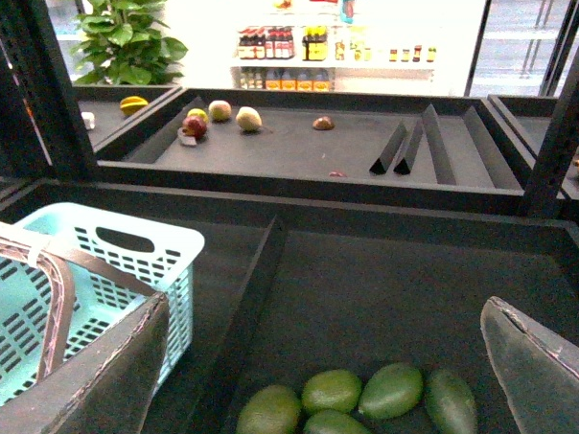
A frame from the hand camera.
Distance of point <482, 179> from the lens?
[A] 1.014m [B] 1.754m
Answer: A
Distance of point <177, 93> from the lens?
[A] 1.512m [B] 3.091m
Answer: A
Distance of point <23, 106> from the lens?
[A] 1.653m [B] 0.242m [C] 0.459m [D] 0.871m
Answer: D
Distance of point <424, 424> from the lens?
[A] 0.462m [B] 0.081m [C] 0.145m [D] 0.258m
Answer: A
Distance of point <192, 371> from the lens?
[A] 0.979m [B] 0.538m [C] 1.781m
Answer: B
Distance of point <359, 374> from the lens?
[A] 0.245m [B] 0.113m [C] 0.528m
Answer: C
how far away is point <186, 88> from the camera in this shot
[A] 3.405m [B] 0.726m [C] 1.572m
Answer: C
